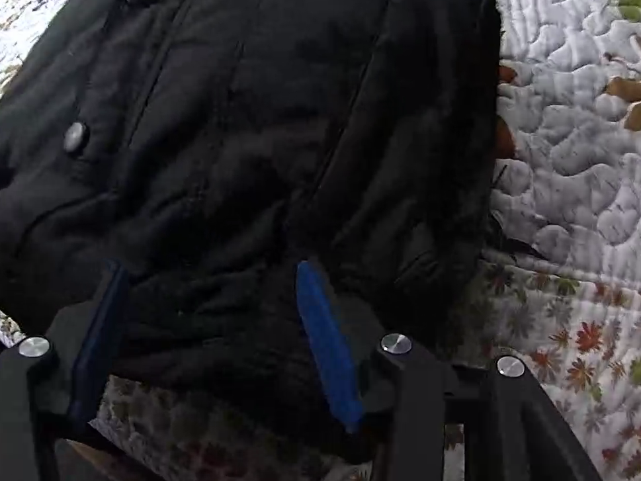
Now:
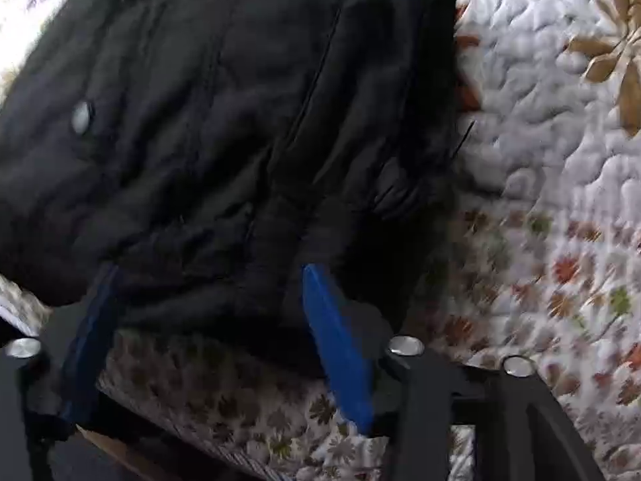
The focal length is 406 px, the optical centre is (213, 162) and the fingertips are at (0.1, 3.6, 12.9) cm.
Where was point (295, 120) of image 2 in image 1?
[317, 170]
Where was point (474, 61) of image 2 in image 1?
[508, 100]
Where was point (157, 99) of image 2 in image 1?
[159, 127]
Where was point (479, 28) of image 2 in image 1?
[515, 61]
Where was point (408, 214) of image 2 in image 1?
[432, 287]
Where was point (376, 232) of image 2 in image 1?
[395, 304]
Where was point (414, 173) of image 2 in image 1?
[442, 240]
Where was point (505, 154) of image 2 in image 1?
[535, 207]
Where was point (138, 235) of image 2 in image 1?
[139, 277]
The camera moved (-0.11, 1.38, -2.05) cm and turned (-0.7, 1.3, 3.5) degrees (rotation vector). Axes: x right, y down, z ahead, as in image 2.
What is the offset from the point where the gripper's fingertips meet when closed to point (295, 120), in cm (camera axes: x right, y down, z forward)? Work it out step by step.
Same point in image 1: (317, 170)
Lens distortion: small
Without the rotation = (317, 170) rotated by (0.7, -1.3, -3.5) degrees = (307, 159)
Shift in y = 159 - 120 = 39 px
Pixels from centre = 159 - 162 = -3 px
Depth = (focal length * move down - pixels from centre * move ahead) / shift = (406 * 1.38 - (-3) * (-2.05)) / 39 = (560.28 - 6.15) / 39 = 554.13 / 39 = 14.2 cm
Right of the camera = (x - centre x) * depth / focal length = (295 - 213) * 14.2 / 406 = 2.9 cm
Down from the camera = (y - centre y) * depth / focal length = (120 - 162) * 14.2 / 406 = -1.5 cm
From the fingertips = (right, down, depth) - fingertips = (2.9, -1.5, 14.2) - (0.1, 3.6, 12.9) = (2.8, -5.1, 1.3) cm
Between the fingers? no
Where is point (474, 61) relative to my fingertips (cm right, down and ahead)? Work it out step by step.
Same point in image 1: (508, 100)
Lens distortion: too large to triangulate
Estimated depth ≈ 19.5 cm
Right of the camera ≈ 15.2 cm
Down from the camera ≈ -5.9 cm
From the fingertips = (right, down, depth) - fingertips = (15.2, -5.9, 19.5) - (0.1, 3.6, 12.9) = (15.1, -9.5, 6.6) cm
Between the fingers? no
